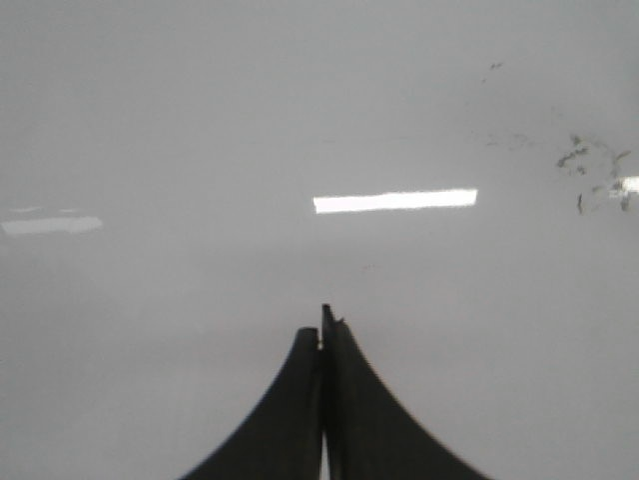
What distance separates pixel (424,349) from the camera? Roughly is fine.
36 cm

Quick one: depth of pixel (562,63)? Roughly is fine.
37 cm

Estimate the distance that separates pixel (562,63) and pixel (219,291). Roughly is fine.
31 cm

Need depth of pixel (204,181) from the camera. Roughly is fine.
39 cm

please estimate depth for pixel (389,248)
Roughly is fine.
37 cm

